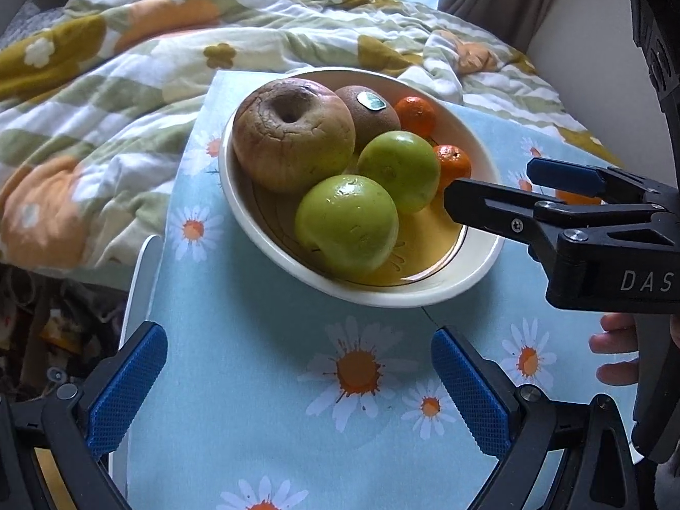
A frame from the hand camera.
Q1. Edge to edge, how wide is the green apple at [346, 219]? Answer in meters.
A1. approx. 0.048 m

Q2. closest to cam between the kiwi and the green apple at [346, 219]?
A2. the green apple

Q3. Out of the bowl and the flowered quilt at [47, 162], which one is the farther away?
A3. the flowered quilt

